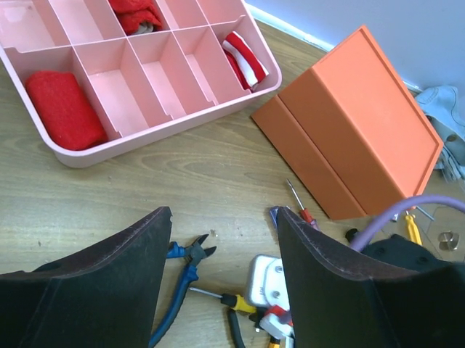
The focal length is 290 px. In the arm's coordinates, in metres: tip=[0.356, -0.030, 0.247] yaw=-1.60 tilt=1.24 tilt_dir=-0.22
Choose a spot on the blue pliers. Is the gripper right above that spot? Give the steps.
Blue pliers: pixel (194, 253)
Spot straight below the gripper: (138, 245)
Error right in the picture ≈ 0.064 m
Error up in the picture ≈ -0.009 m
Picture right, in the arm's axes = (cos(yaw), sin(yaw)) = (cos(-1.60), sin(-1.60)) = (-0.029, -1.000)
Picture up, in the arm's axes = (-sin(yaw), cos(yaw)) = (1.000, -0.029)
Move = error right × picture right + error up × picture up = 0.064 × (-0.029, -1.000) + (-0.009) × (1.000, -0.029) = (-0.011, -0.064) m
Goal = tip + move = (0.356, -0.030) + (-0.011, -0.064) = (0.345, -0.094) m
Distance to move = √((-0.011)² + (-0.064)²) = 0.065 m
Lined up (within 0.02 m)? 0.065 ≥ 0.02, so no
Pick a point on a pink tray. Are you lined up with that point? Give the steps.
Pink tray: pixel (147, 101)
Spot straight below the gripper: (138, 245)
Error right in the picture ≈ -0.015 m (measured parallel to the ground, though from here the point appears right of the landing spot)
Error up in the picture ≈ 0.168 m
Picture right, in the arm's axes = (cos(yaw), sin(yaw)) = (cos(-1.60), sin(-1.60)) = (-0.029, -1.000)
Picture up, in the arm's axes = (-sin(yaw), cos(yaw)) = (1.000, -0.029)
Move = error right × picture right + error up × picture up = -0.015 × (-0.029, -1.000) + 0.168 × (1.000, -0.029) = (0.168, 0.010) m
Goal = tip + move = (0.356, -0.030) + (0.168, 0.010) = (0.524, -0.020) m
Distance to move = √(0.168² + 0.010²) = 0.168 m
Lined up (within 0.02 m)? 0.168 ≥ 0.02, so no
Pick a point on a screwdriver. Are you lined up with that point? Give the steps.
Screwdriver: pixel (236, 302)
Spot straight below the gripper: (138, 245)
Error right in the picture ≈ 0.125 m
Error up in the picture ≈ -0.069 m
Picture right, in the arm's axes = (cos(yaw), sin(yaw)) = (cos(-1.60), sin(-1.60)) = (-0.029, -1.000)
Picture up, in the arm's axes = (-sin(yaw), cos(yaw)) = (1.000, -0.029)
Move = error right × picture right + error up × picture up = 0.125 × (-0.029, -1.000) + (-0.069) × (1.000, -0.029) = (-0.073, -0.123) m
Goal = tip + move = (0.356, -0.030) + (-0.073, -0.123) = (0.283, -0.153) m
Distance to move = √((-0.073)² + (-0.123)²) = 0.143 m
Lined up (within 0.02 m)? 0.143 ≥ 0.02, so no
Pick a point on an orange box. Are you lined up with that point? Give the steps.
Orange box: pixel (347, 126)
Spot straight below the gripper: (138, 245)
Error right in the picture ≈ 0.213 m
Error up in the picture ≈ 0.143 m
Picture right, in the arm's axes = (cos(yaw), sin(yaw)) = (cos(-1.60), sin(-1.60)) = (-0.029, -1.000)
Picture up, in the arm's axes = (-sin(yaw), cos(yaw)) = (1.000, -0.029)
Move = error right × picture right + error up × picture up = 0.213 × (-0.029, -1.000) + 0.143 × (1.000, -0.029) = (0.137, -0.217) m
Goal = tip + move = (0.356, -0.030) + (0.137, -0.217) = (0.493, -0.247) m
Distance to move = √(0.137² + (-0.217)²) = 0.257 m
Lined up (within 0.02 m)? 0.257 ≥ 0.02, so no
